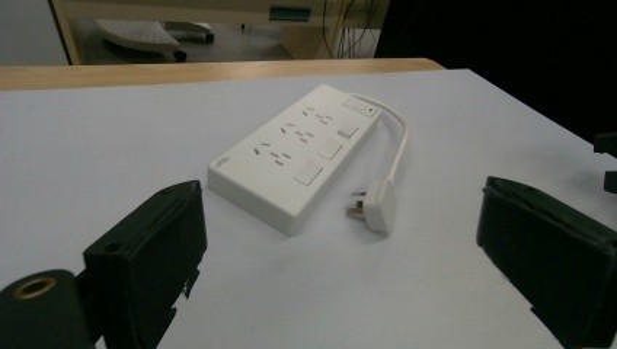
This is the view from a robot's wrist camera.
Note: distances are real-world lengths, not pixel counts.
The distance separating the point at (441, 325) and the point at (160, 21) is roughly 58.0 inches.
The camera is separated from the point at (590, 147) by 19.1 inches.
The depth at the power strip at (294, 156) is 11.2 inches.
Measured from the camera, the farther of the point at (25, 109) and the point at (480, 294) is the point at (25, 109).
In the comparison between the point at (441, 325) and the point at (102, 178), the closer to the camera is the point at (441, 325).
